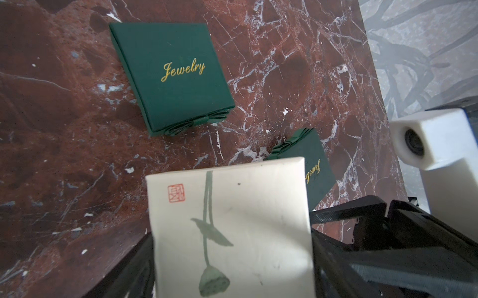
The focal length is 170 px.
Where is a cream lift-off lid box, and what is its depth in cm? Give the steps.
Position in the image: (230, 219)
Opposite edges: (153, 241), (309, 227)
Size in the image = √((309 − 153)² + (241 − 227)²) = 157 px
Physical size ≈ 8.2 cm
Distance from the camera = focal length × physical size ÷ size in the image = 170 × 8.2 ÷ 157 = 8.9 cm
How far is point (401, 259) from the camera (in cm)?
9.4
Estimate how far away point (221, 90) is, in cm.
17.0
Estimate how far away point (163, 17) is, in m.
0.186
